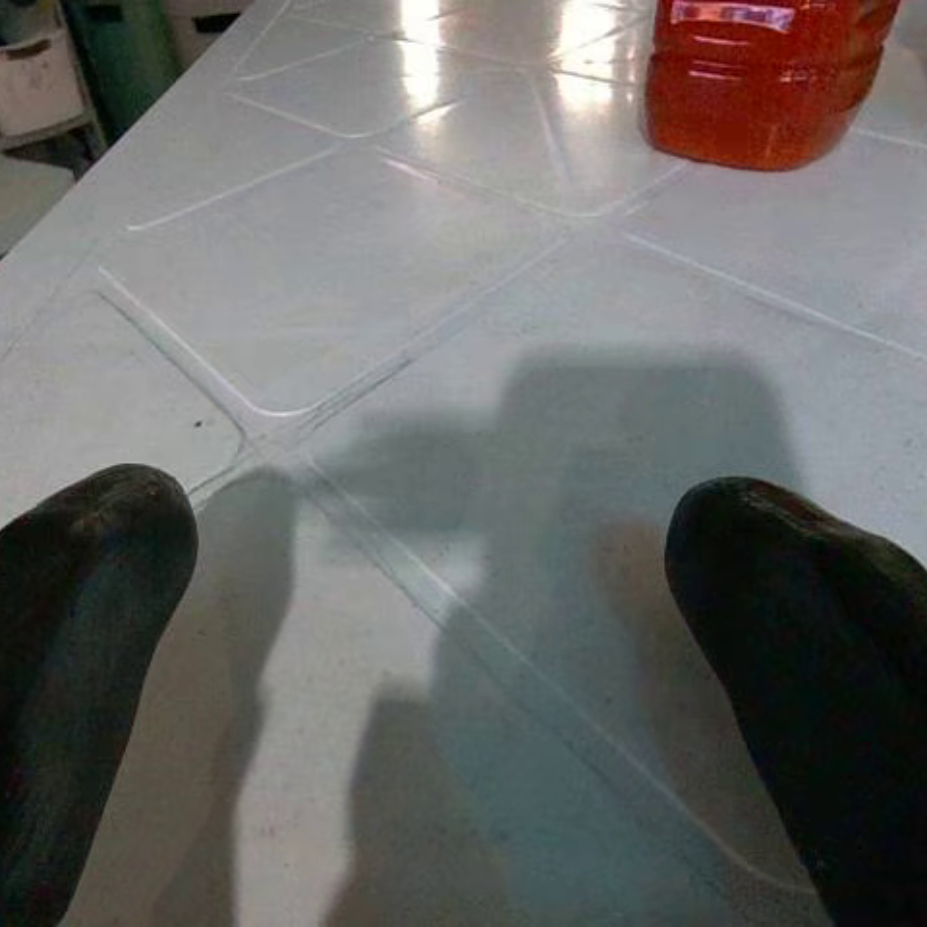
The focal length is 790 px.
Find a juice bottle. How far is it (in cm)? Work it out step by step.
Location: (761, 76)
Opposite edges: (644, 85), (871, 85)
Apparent size = 871 - 644 = 227 px
Real size ~ 5.8 cm
Depth = focal length * real size / apparent size = 790 * 5.8 / 227 = 20.2 cm
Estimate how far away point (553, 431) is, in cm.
14.7
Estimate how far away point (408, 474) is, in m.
0.142
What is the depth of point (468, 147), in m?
0.261
